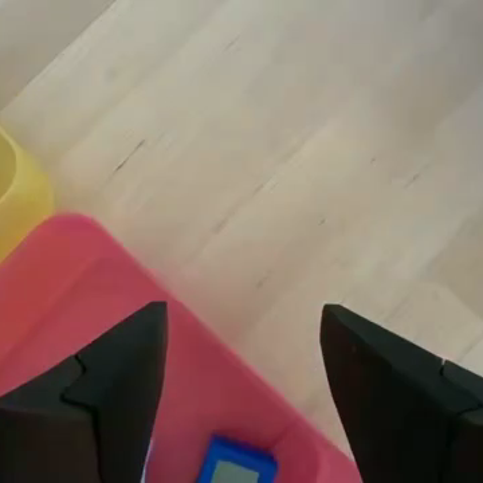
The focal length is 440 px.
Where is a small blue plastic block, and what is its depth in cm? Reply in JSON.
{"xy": [239, 463], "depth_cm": 21.2}
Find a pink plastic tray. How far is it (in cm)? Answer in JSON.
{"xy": [69, 286], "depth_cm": 23.6}
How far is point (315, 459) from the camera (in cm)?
22.7
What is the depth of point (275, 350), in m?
0.233
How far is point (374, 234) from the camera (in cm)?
24.0
